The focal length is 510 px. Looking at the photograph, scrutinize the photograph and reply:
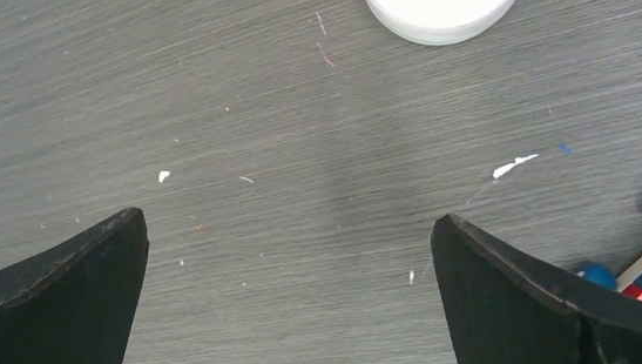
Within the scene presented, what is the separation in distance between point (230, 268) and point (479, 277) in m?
0.254

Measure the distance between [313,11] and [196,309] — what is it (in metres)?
0.219

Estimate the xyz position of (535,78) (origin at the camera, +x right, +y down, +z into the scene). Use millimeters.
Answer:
(124, -60, 296)

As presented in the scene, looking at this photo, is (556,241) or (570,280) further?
(556,241)

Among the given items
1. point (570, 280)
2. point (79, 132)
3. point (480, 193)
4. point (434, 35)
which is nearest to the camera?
point (570, 280)

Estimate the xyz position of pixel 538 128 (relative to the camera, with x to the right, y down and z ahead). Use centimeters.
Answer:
(12.5, -3.1, 29.6)

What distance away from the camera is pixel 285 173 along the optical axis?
0.336 m

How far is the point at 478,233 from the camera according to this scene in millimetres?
128

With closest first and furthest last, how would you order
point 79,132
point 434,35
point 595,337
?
1. point 595,337
2. point 434,35
3. point 79,132

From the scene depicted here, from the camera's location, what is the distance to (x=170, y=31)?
359 mm

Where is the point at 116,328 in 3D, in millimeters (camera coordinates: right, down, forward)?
(-51, 36, 126)

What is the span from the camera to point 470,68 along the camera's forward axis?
30.5 centimetres

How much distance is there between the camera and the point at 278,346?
1.108 feet

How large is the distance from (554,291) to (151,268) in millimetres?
321

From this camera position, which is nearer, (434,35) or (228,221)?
(434,35)

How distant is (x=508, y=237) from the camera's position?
30.0 cm

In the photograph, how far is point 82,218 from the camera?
0.380 m

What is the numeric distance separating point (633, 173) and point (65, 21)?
1.324 ft

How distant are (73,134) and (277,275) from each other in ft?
0.639

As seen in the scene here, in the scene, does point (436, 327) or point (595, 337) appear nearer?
point (595, 337)

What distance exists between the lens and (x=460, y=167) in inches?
12.09

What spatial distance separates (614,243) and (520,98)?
3.74 inches

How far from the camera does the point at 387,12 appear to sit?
274 mm
